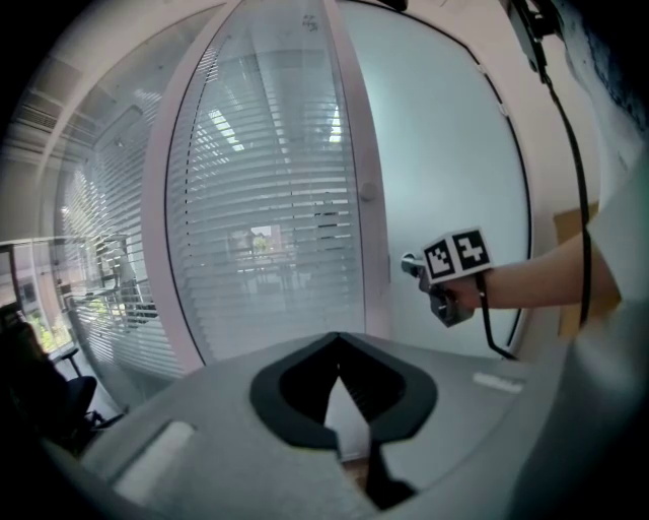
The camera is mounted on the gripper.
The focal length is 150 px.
The camera depth at the spot at pixel (304, 194) is 250 mm.
A string stretched from the spot at pixel (213, 147) to the spot at pixel (378, 285) would measure 416 mm.
The spot at pixel (290, 303) and the spot at pixel (248, 159) sit about 274 mm from each other.
The spot at pixel (290, 303) has a depth from the camera of 273 mm.
The depth of the spot at pixel (248, 159) is 228 mm.
The spot at pixel (304, 194) and the spot at pixel (268, 270) sit about 148 mm from each other.
